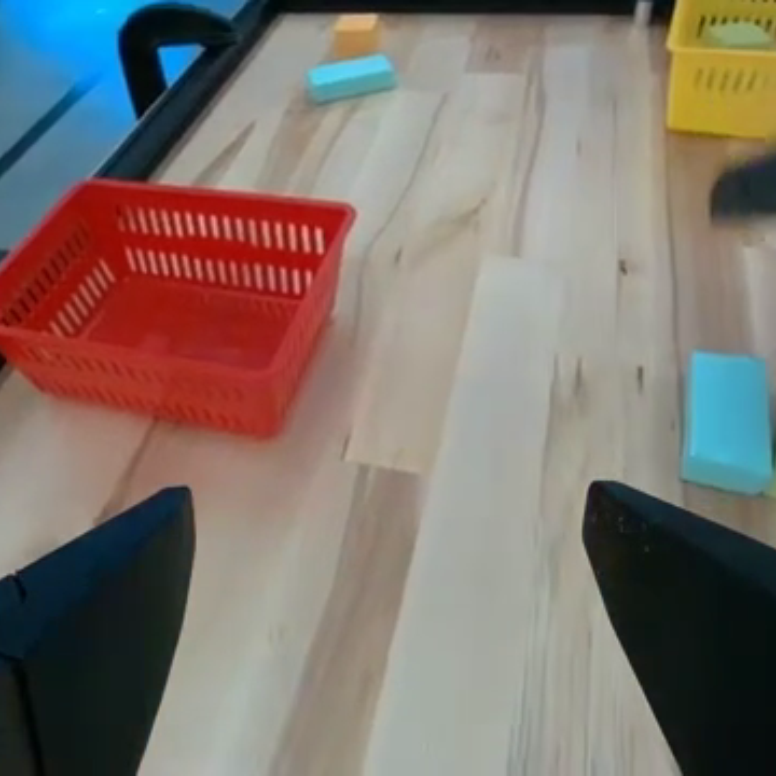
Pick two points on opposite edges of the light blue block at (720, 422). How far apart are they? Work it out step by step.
Physical span: about 3.1 cm
Endpoints: (687, 420), (771, 426)
Span in pixels = sqrt((771 - 687)^2 + (426 - 420)^2) = 84 px
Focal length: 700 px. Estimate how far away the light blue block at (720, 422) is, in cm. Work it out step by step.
Depth = focal length * physical span / span in pixels = 700 * 3.1 / 84 = 25.8 cm
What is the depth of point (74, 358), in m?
0.30
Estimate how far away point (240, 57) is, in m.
0.57
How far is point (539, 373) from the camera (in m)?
0.32
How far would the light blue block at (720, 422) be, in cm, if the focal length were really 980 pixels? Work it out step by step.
Depth = focal length * physical span / span in pixels = 980 * 3.1 / 84 = 36.2 cm
